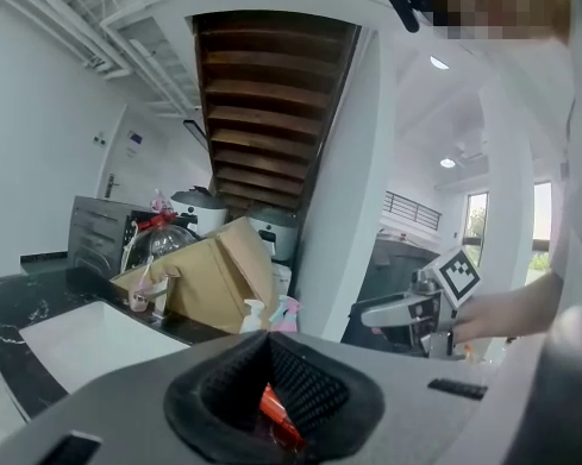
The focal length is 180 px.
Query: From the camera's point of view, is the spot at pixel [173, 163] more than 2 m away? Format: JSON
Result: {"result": true}
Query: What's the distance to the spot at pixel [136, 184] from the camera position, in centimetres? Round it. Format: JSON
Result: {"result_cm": 226}
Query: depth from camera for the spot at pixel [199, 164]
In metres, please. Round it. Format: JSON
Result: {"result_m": 3.73}
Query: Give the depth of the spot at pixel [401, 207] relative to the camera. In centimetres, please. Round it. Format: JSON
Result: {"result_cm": 483}
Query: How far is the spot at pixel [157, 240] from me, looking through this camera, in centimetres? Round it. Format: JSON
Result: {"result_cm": 71}
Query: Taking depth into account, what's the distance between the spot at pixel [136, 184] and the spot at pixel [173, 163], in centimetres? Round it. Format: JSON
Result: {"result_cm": 106}
